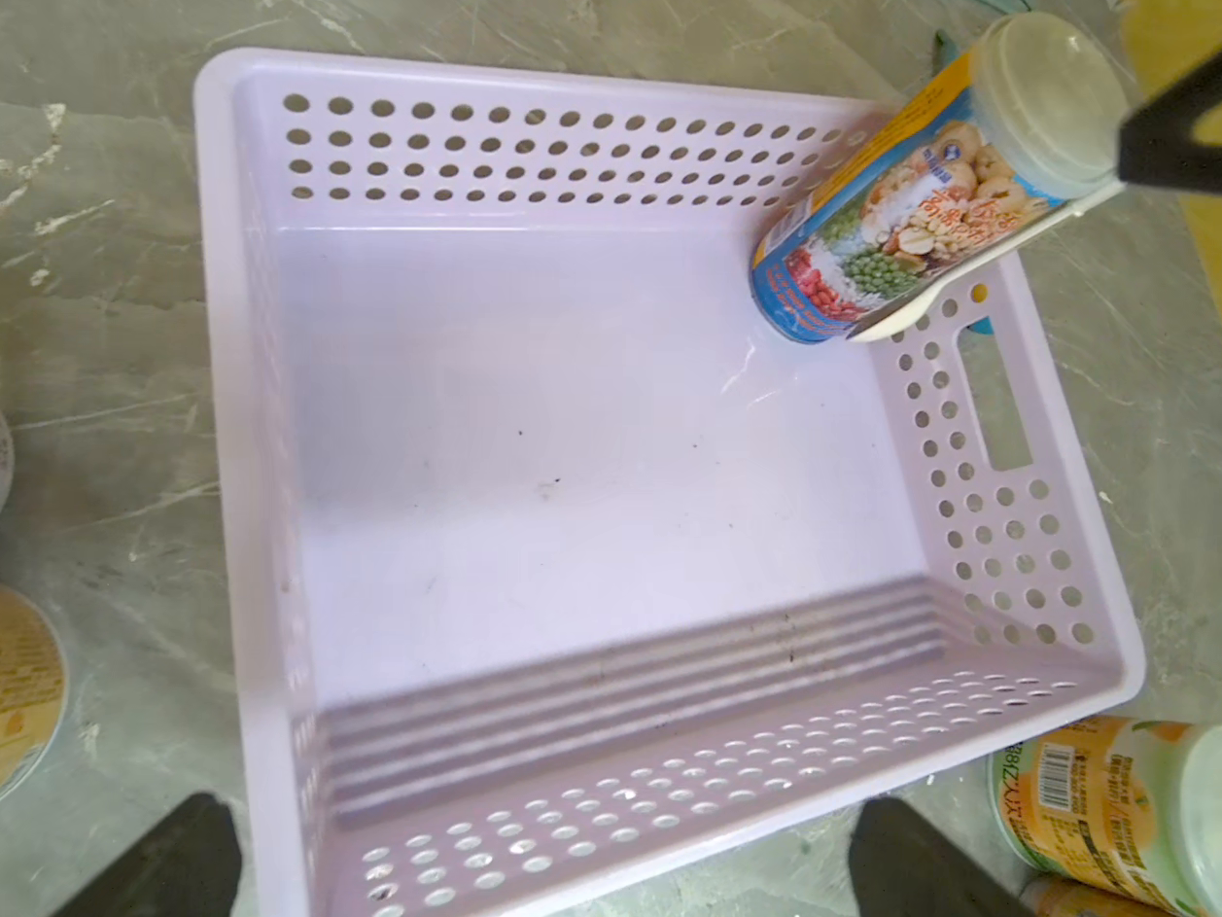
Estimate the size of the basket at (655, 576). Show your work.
Real size ≈ 25.5 cm
Edge pixels: (635, 81), (707, 855)
Apparent size = √((707 - 635)² + (855 - 81)²) = 777 px
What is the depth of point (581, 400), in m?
0.308
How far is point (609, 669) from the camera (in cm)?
28.4
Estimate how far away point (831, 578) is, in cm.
32.8
